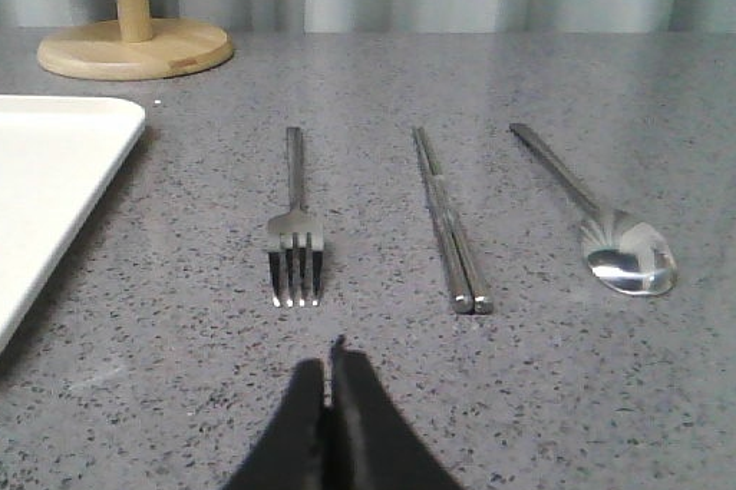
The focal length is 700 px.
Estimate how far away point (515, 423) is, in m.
0.217
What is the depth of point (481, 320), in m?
0.263
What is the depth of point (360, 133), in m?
0.425
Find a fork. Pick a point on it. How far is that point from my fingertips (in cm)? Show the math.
Where the fingertips would meet: pixel (337, 409), depth ≈ 11.7 cm
Fork: pixel (293, 232), depth ≈ 29.1 cm
Forward = object depth − fingertip depth = 29.1 − 11.7 = 17.4 cm
Right of the fingertips ≈ -1.4 cm
Down from the fingertips ≈ -2.5 cm
Straight-line distance = √(forward² + right² + down²) = √(17.4² + (-1.4)² + (-2.5)²) = 17.6 cm
